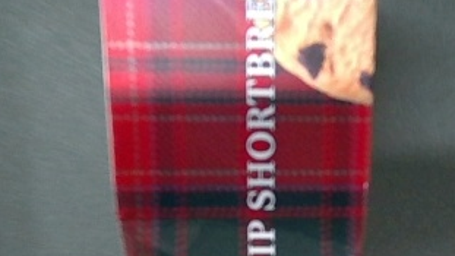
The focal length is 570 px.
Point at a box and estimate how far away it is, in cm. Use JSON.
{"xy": [243, 174], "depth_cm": 7.6}
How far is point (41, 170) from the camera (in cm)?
16.6
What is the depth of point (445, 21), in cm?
16.5
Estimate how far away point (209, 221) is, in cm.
7.7
